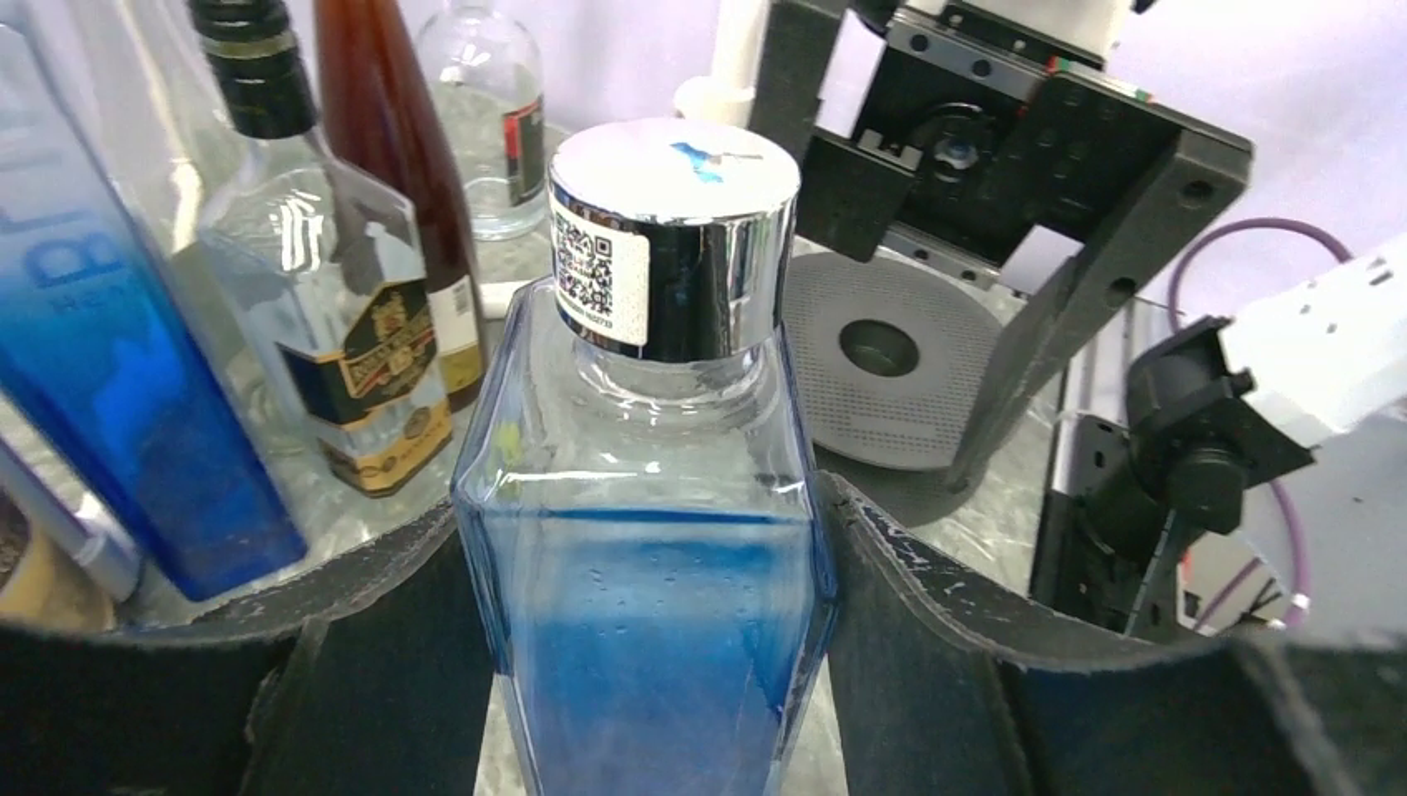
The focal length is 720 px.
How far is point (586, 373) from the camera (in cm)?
10.9
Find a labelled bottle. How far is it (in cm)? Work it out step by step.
Location: (309, 239)
Edges: (221, 282), (398, 194)
Apparent size = √((398 − 221)² + (282 − 194)²) = 198 px
Real size ≈ 7.9 cm
Depth = focal length × real size / apparent size = 720 × 7.9 / 198 = 28.7 cm
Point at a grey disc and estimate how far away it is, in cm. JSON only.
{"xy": [891, 335], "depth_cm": 48.5}
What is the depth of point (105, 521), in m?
0.351
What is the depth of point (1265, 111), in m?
0.523
